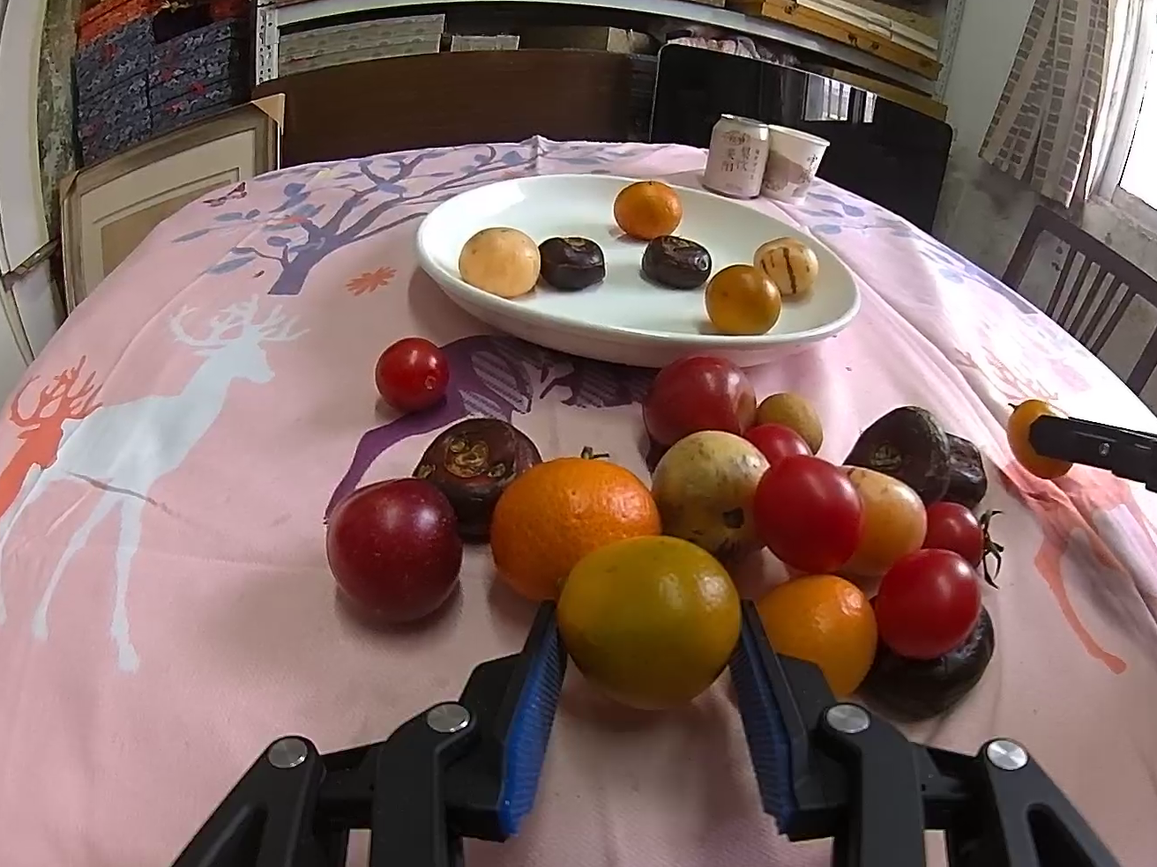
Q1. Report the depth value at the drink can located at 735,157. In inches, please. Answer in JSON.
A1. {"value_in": 19.6}

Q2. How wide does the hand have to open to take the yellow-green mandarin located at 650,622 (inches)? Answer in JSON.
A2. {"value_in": 1.4}

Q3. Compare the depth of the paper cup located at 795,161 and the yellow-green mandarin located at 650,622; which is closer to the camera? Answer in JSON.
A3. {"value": "yellow-green mandarin"}

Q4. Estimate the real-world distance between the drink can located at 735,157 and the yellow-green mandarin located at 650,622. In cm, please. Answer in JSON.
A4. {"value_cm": 55.5}

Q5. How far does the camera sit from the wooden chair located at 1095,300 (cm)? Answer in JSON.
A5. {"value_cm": 68.9}

